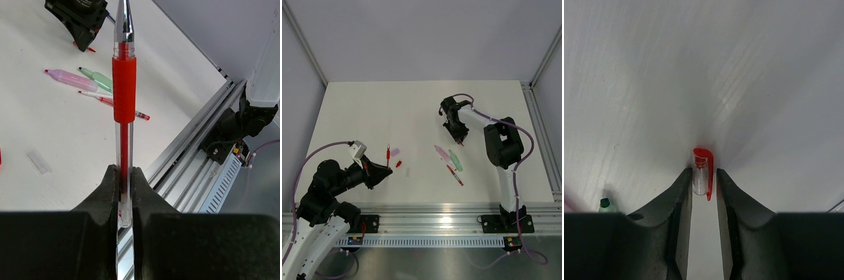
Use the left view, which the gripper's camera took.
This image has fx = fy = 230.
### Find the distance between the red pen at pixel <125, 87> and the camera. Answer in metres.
0.096 m

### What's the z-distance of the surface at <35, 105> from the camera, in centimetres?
38.3 cm

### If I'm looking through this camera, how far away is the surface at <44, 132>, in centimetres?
37.1 cm

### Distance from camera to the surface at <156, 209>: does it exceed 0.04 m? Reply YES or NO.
YES

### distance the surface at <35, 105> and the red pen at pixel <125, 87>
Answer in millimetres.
337 mm

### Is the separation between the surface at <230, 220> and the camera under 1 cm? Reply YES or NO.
NO

